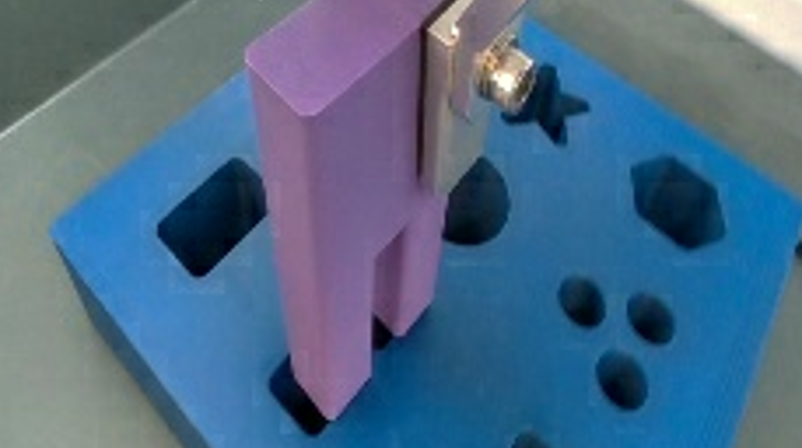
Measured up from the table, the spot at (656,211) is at 1.0 inches.
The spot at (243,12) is 0.0 inches above the table.
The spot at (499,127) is 1.9 inches above the table.
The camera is 8.6 inches above the table.
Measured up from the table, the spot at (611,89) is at 1.9 inches.
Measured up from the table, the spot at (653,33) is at 1.6 inches.
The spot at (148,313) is 2.0 inches above the table.
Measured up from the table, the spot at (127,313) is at 2.0 inches.
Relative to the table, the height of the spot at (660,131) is 2.0 inches.
